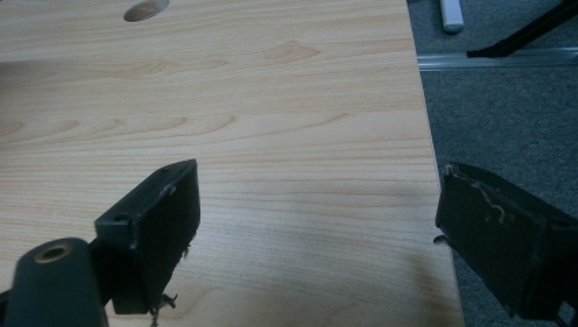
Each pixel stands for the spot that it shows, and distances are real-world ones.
The point at <341, 136> and the point at <207, 145> sit about 8 centimeters from each other.
The picture puts the point at <556, 297> at a depth of 6 centimeters.
Seen from the camera, the point at <207, 145> lies at a depth of 17 centimeters.
